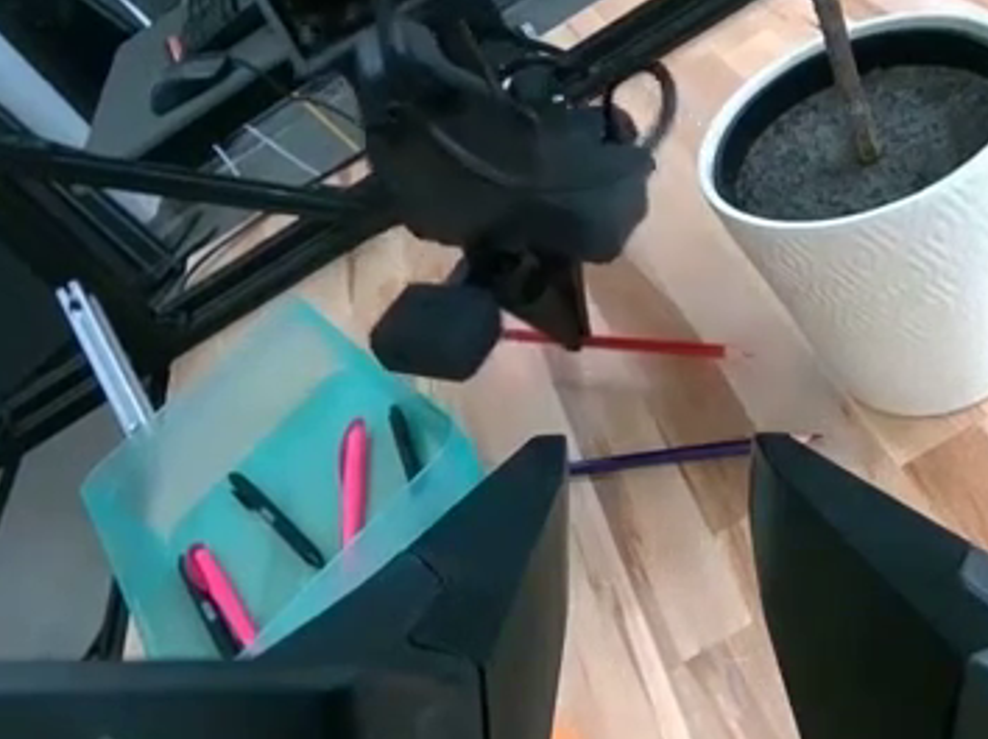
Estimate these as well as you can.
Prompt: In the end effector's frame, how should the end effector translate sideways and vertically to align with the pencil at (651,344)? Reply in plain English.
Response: To center the pencil at (651,344) on the tool axis, the gripper moves 2.9 cm to the right and 14.5 cm down.

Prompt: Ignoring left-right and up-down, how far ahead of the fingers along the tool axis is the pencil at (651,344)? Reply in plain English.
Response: The forward distance from the fingertips along the approach axis to the pencil at (651,344) is 39.5 cm.

